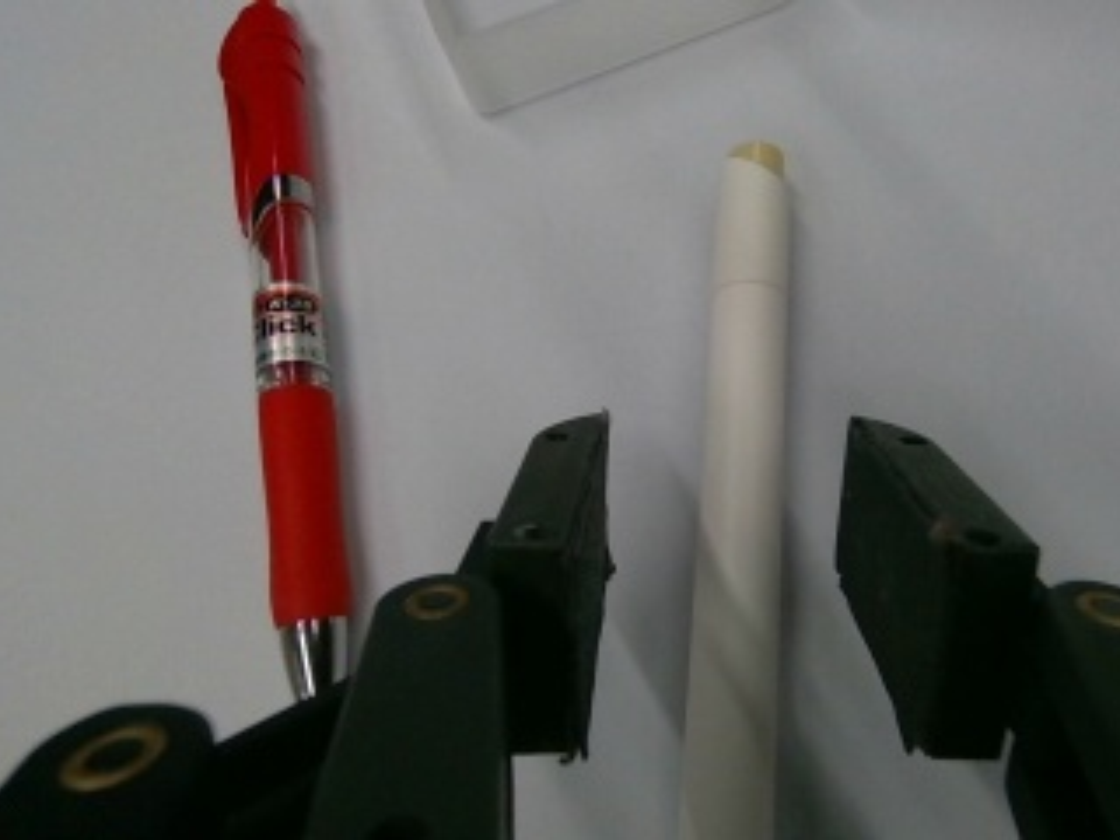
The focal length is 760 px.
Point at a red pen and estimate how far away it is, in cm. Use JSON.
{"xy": [260, 61], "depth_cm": 15.0}
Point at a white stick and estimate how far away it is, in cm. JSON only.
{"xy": [736, 596], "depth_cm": 11.4}
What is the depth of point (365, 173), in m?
0.151
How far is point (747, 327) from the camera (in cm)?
12.3
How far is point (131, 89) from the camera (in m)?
0.163
